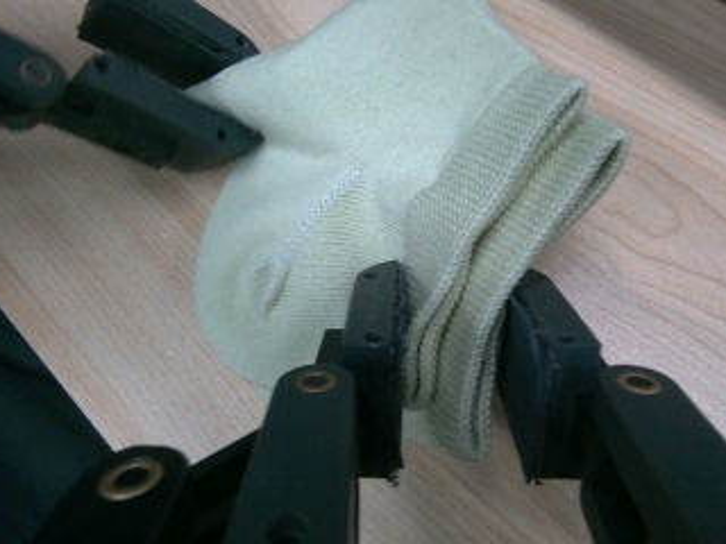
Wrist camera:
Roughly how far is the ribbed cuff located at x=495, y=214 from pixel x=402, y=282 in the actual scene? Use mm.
21 mm.
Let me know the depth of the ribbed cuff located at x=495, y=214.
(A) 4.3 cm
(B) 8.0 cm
(B)
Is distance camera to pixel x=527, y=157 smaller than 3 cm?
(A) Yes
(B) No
(B)
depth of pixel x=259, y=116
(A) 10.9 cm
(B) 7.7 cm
(A)
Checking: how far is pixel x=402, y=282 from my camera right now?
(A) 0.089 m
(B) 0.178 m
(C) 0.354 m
(A)
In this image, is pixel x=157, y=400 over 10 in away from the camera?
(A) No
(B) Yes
(A)
